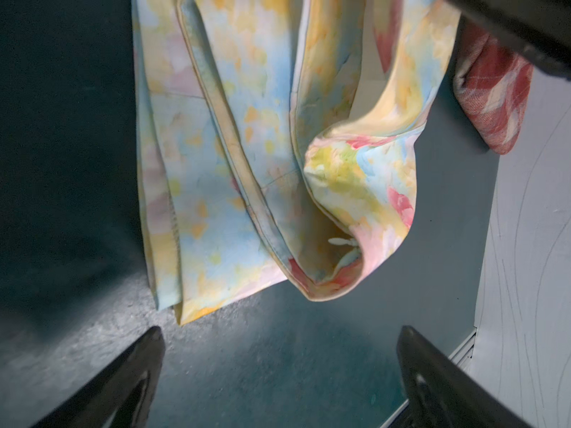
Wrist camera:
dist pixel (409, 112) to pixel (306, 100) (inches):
2.1
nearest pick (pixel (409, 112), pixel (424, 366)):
pixel (424, 366)
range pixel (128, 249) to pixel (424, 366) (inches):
5.1
